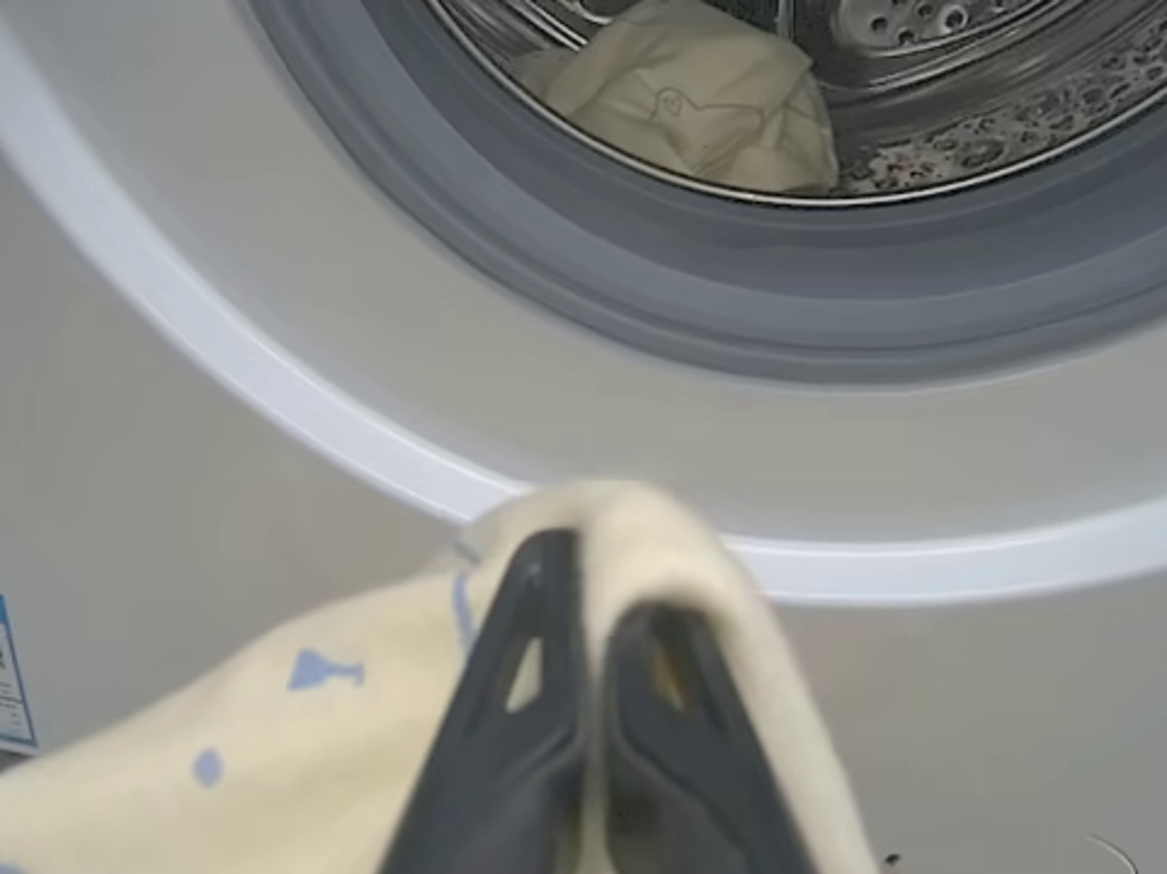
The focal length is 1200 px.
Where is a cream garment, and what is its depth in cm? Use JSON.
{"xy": [687, 91], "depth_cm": 53.5}
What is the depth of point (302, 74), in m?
0.308
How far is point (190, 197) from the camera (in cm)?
33.6
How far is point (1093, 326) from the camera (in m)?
0.335
